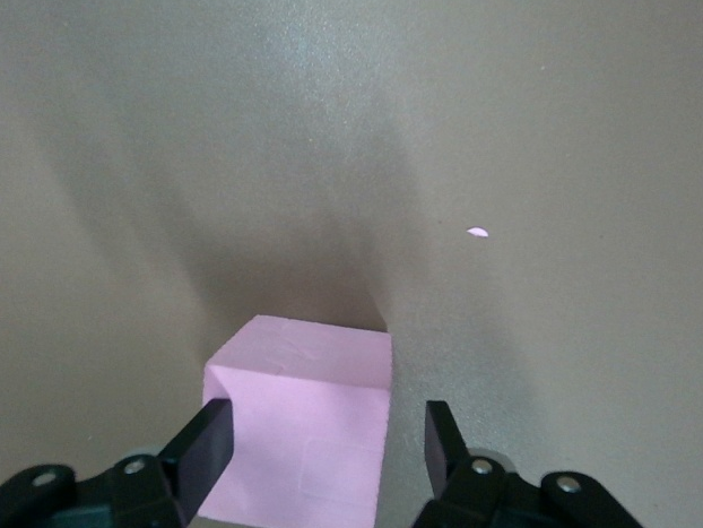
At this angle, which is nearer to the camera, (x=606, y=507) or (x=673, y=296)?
(x=606, y=507)

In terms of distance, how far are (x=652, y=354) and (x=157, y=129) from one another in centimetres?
25.1

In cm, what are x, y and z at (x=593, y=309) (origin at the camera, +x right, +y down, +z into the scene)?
(11.4, 2.1, 20.3)

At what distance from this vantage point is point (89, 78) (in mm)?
186

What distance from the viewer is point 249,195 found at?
0.194 meters

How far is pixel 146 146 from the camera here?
0.191 meters

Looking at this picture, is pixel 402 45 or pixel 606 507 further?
pixel 402 45

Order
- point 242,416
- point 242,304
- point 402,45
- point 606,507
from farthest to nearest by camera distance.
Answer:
point 242,304, point 402,45, point 242,416, point 606,507

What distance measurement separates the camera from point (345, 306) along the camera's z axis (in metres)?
0.203

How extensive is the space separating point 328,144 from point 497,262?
9.3 cm

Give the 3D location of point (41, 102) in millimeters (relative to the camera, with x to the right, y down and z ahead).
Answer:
(-133, -69, 188)

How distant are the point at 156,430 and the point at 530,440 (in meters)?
0.185

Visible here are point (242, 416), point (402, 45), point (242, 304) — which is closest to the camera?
point (242, 416)

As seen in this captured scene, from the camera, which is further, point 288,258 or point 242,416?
point 288,258

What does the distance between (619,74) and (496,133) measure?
2.26 inches

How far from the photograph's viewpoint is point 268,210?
0.196m

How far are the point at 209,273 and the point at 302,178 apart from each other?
0.199 ft

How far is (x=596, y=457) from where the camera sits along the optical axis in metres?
0.217

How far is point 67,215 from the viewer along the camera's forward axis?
0.644ft

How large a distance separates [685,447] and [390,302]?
0.550 feet

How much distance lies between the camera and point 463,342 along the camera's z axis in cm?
20.6

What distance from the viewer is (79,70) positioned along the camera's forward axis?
18.5cm

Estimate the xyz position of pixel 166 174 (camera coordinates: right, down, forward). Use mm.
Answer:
(-81, -39, 193)
